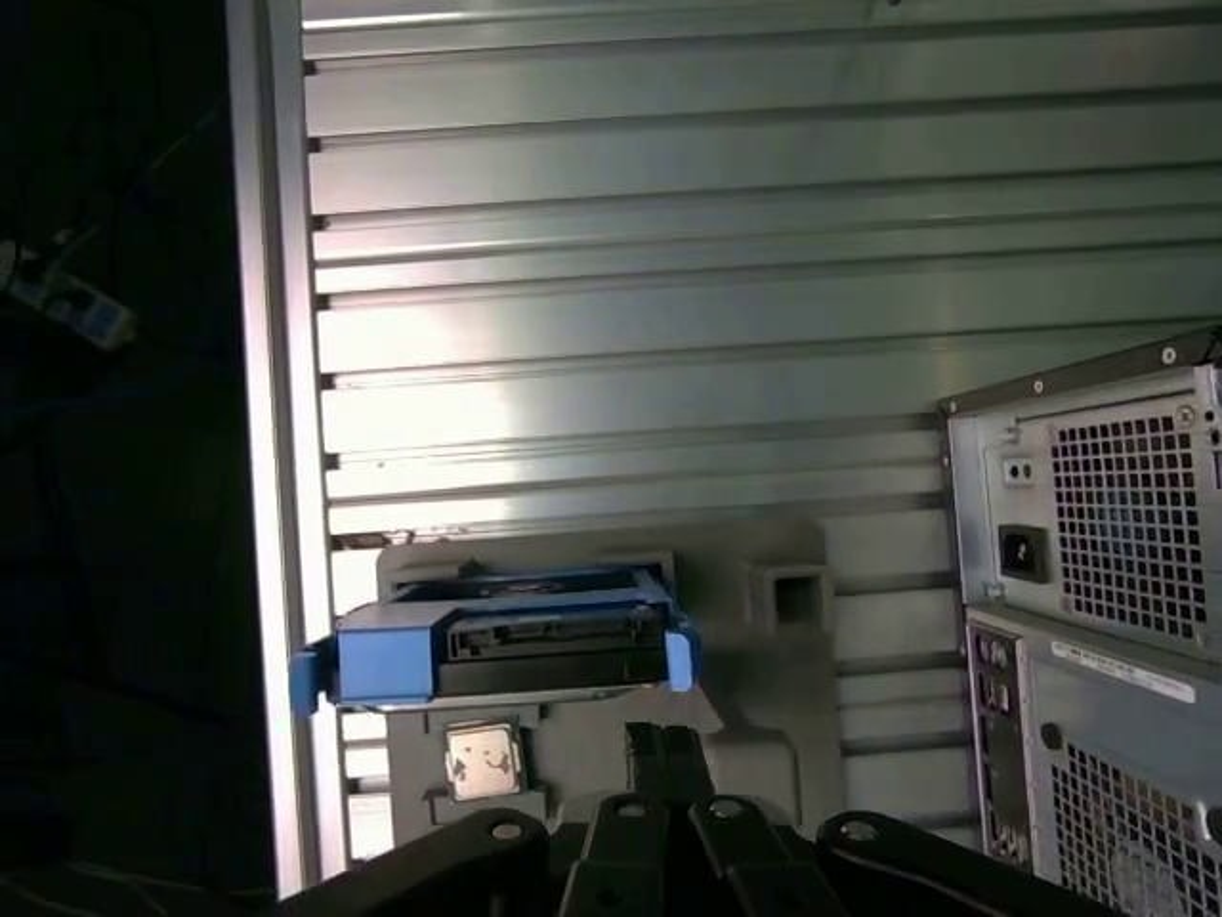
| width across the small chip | 1.3 in |
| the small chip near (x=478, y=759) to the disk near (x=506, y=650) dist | 6.2 in |
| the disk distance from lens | 8.5 in |
